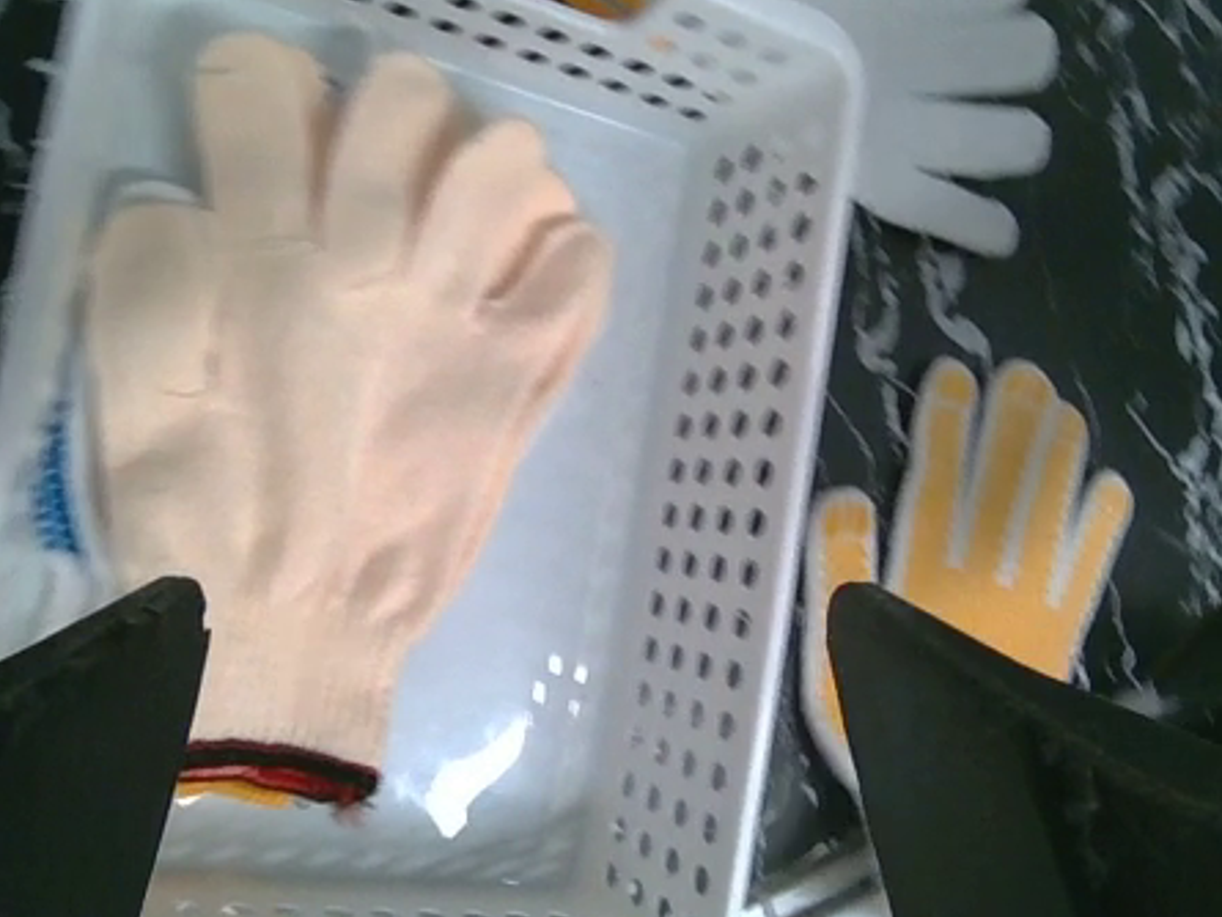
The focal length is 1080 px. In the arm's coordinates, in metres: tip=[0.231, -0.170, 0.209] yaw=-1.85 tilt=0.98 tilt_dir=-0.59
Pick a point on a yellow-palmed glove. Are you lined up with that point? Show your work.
Yellow-palmed glove: at (989, 547)
Going straight down, the gripper lands at: (281, 557)
Offset right in the image ≈ 0.285 m
Offset up in the image ≈ 0.000 m
Image right, in the arm's axes = (cos(yaw), sin(yaw)) = (cos(-1.85), sin(-1.85)) = (-0.276, -0.961)
Image up, in the arm's axes = (-sin(yaw), cos(yaw)) = (0.961, -0.276)
Move = offset right × image right + offset up × image up = 0.285 × (-0.276, -0.961) + 0.000 × (0.961, -0.276) = (-0.079, -0.274) m
Goal = tip + move = (0.231, -0.170) + (-0.079, -0.274) = (0.152, -0.444) m
Distance to move = √((-0.079)² + (-0.274)²) = 0.285 m
Lined up (within 0.02 m)? 0.285 ≥ 0.02, so no
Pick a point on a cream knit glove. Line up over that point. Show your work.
Cream knit glove: at (336, 341)
Going straight down, the gripper lands at: (281, 557)
Offset right in the image ≈ 0.016 m
Offset up in the image ≈ 0.062 m
Image right, in the arm's axes = (cos(yaw), sin(yaw)) = (cos(-1.85), sin(-1.85)) = (-0.276, -0.961)
Image up, in the arm's axes = (-sin(yaw), cos(yaw)) = (0.961, -0.276)
Move = offset right × image right + offset up × image up = 0.016 × (-0.276, -0.961) + 0.062 × (0.961, -0.276) = (0.055, -0.032) m
Goal = tip + move = (0.231, -0.170) + (0.055, -0.032) = (0.286, -0.202) m
Distance to move = √(0.055² + (-0.032)²) = 0.064 m
Lined up to begin with (within 0.02 m)? 0.064 ≥ 0.02, so no
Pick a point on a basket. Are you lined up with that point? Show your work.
Basket: at (531, 904)
Going straight down, the gripper lands at: (281, 557)
Offset right in the image ≈ 0.087 m
Offset up in the image ≈ -0.114 m
Image right, in the arm's axes = (cos(yaw), sin(yaw)) = (cos(-1.85), sin(-1.85)) = (-0.276, -0.961)
Image up, in the arm's axes = (-sin(yaw), cos(yaw)) = (0.961, -0.276)
Move = offset right × image right + offset up × image up = 0.087 × (-0.276, -0.961) + (-0.114) × (0.961, -0.276) = (-0.134, -0.052) m
Goal = tip + move = (0.231, -0.170) + (-0.134, -0.052) = (0.097, -0.222) m
Distance to move = √((-0.134)² + (-0.052)²) = 0.144 m
Lined up (within 0.02 m)? 0.144 ≥ 0.02, so no
